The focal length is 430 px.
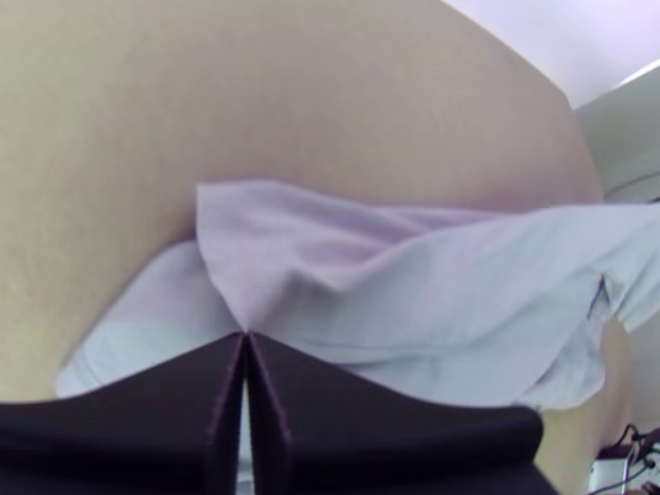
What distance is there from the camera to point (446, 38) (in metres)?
0.45

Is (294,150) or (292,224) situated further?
(294,150)

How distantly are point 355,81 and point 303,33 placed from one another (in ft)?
0.18

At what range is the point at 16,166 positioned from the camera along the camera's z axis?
0.493ft

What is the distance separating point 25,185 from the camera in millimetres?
152

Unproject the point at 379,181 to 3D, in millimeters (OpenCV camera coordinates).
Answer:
(35, -45, 295)

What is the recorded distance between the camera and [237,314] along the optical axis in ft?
0.60

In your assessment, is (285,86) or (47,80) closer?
(47,80)

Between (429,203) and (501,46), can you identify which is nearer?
(429,203)

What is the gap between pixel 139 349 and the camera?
16.3cm

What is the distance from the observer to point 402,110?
34.0cm

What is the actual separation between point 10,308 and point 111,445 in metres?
0.15

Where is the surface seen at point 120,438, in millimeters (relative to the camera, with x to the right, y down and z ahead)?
(-21, 20, 37)

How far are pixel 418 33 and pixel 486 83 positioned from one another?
130 millimetres

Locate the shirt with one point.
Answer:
[422, 288]

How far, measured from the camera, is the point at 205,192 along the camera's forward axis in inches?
8.02

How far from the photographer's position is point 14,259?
0.469 ft

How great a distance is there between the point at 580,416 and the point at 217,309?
1.678ft
